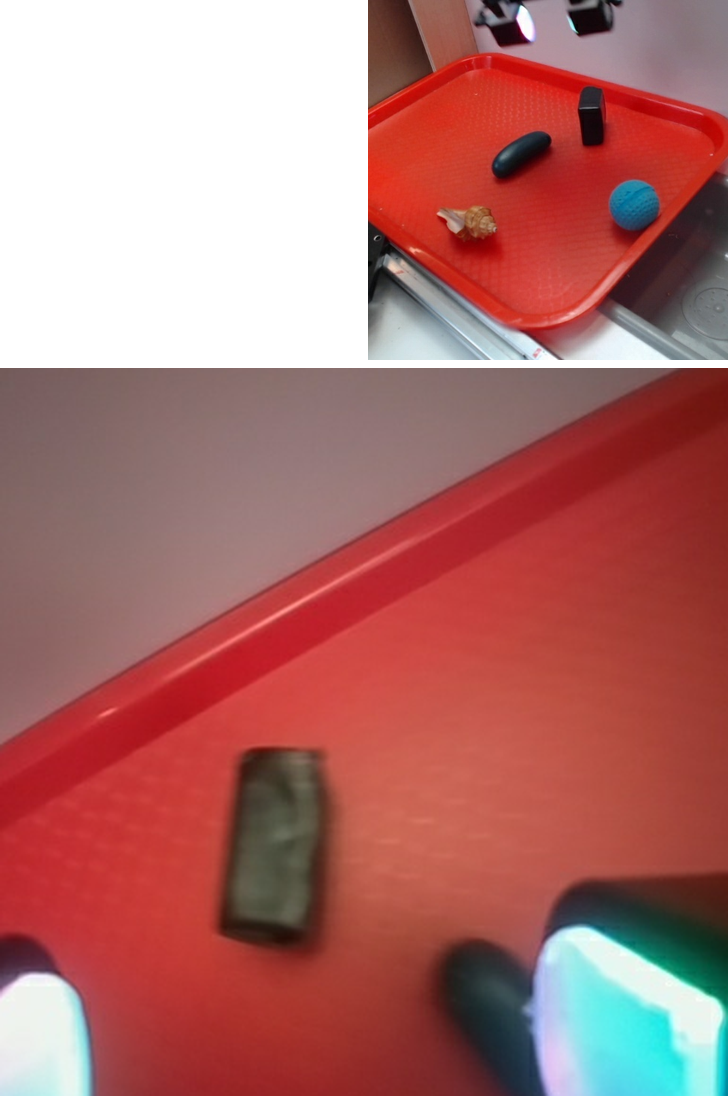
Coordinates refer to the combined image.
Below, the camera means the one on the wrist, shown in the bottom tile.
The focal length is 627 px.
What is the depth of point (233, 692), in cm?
20.6
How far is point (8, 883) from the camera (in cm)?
19.9
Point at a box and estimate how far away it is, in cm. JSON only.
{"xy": [275, 843], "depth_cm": 15.3}
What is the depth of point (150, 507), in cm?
15.8
